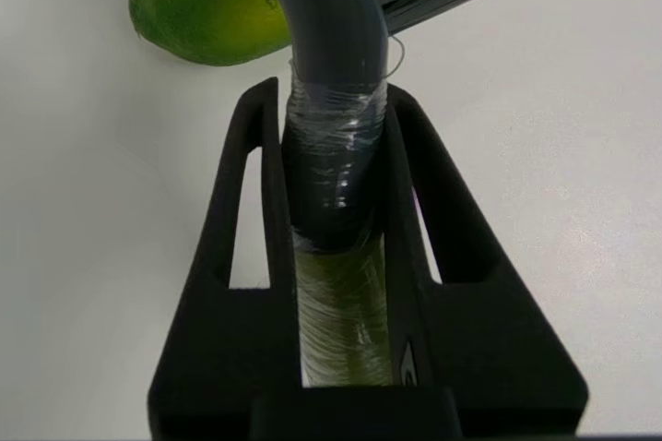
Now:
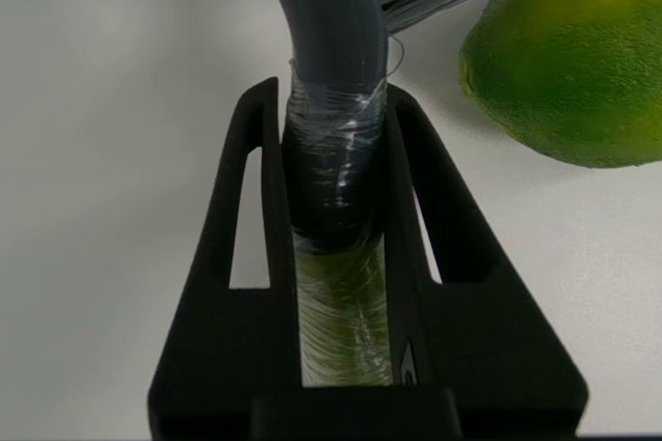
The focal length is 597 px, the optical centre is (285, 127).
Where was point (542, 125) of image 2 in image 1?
[175, 41]
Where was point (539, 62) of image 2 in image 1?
out of view
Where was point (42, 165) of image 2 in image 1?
out of view
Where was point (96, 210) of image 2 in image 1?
out of view
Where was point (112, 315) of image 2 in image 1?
out of view
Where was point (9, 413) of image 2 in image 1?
out of view
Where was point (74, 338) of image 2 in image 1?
out of view
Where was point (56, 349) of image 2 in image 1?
out of view
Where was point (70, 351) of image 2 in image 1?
out of view
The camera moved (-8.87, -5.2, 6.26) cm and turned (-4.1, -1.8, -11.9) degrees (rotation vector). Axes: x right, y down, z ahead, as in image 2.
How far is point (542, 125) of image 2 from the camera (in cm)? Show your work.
In image 1: (175, 41)
Lens distortion: small
Without the rotation = (175, 41) rotated by (4.1, 1.8, 11.9) degrees = (217, -22)
Disparity in x = 217 - 542 = -325 px
Pixels from centre = 217 - 285 = -68 px
Depth = (focal length * move right - pixels from centre * move ahead) / disparity = (597 * (-8.87) - (-68) * 6.26) / (-325) = (-5295.39 - (-425.68)) / (-325) = -4869.71 / (-325) = 15.0 cm
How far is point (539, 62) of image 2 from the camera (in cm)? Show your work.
In image 1: out of view, so can't triangulate
Estimated depth ≈ 14.3 cm
